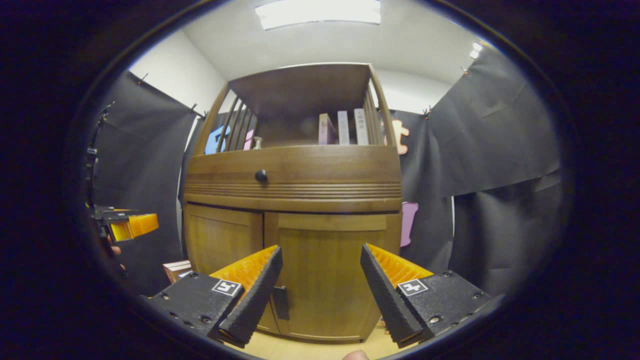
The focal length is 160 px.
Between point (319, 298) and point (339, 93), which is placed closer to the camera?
point (319, 298)

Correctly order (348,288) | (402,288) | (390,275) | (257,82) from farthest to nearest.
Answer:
1. (257,82)
2. (348,288)
3. (390,275)
4. (402,288)

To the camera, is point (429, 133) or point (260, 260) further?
point (429, 133)

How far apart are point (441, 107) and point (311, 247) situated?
130.7cm

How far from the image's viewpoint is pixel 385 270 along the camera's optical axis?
96 millimetres

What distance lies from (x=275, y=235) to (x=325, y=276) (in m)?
0.153

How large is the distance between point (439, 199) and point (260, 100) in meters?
1.243

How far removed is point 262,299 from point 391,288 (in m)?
0.082

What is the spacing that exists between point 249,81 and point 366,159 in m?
0.616

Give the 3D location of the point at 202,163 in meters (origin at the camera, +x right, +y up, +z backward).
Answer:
(-0.339, 0.065, -0.365)

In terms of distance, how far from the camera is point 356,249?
30.8cm

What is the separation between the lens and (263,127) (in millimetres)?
817

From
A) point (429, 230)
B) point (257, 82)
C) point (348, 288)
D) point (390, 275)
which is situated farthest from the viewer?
point (429, 230)

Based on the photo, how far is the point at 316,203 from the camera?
1.040 feet

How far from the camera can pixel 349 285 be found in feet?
0.971

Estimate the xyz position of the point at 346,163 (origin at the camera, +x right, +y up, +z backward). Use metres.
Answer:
(0.051, 0.047, -0.324)

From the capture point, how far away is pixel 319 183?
0.321 m

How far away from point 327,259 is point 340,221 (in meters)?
0.103

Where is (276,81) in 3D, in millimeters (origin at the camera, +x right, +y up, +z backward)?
(-188, 489, -528)

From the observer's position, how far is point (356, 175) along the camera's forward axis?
32.0cm

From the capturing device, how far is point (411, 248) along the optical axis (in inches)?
33.06

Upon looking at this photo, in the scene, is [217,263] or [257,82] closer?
[217,263]

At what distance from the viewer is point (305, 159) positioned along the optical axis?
32.7 centimetres
